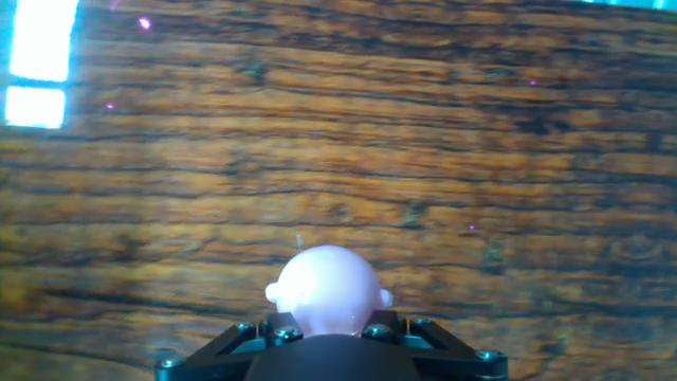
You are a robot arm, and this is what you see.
Quick check: how far is the spot at pixel (518, 346) from the spot at pixel (580, 284)? I need it in inches. Tell me briefly. Roughly 2.9 in in a straight line.
Can you tell how far the spot at pixel (606, 360) is from the camera? I need it in inches. Tell me briefly. 16.5 in.
Estimate depth: the spot at pixel (353, 43). I need it in inches. Tell me briefly. Estimated at 15.1 in.
Say how far the spot at pixel (606, 360) is from the spot at pixel (115, 341). I need it in inches. Tell me briefly. My estimate is 16.6 in.
From the spot at pixel (353, 43), how far is the spot at pixel (7, 201)? I need it in inches. Tell me briefly. Best guess: 12.0 in.
How far is the spot at pixel (518, 346) from where the picture was taken? I need it in inches. Tell me briefly. That's 16.3 in.
